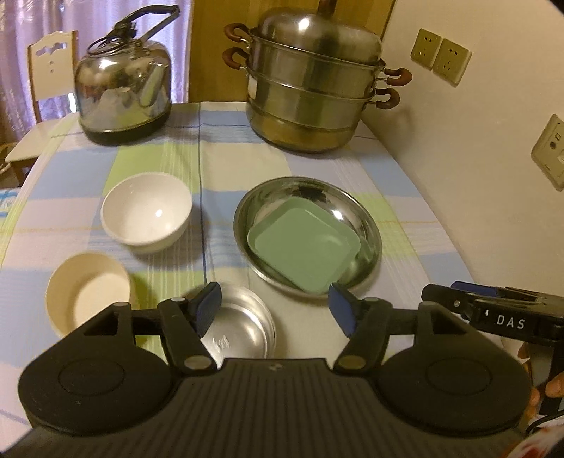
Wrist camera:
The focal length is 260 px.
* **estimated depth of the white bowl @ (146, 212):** 33.5 cm
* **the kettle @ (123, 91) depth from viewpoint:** 38.3 cm
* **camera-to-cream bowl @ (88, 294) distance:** 26.3 cm
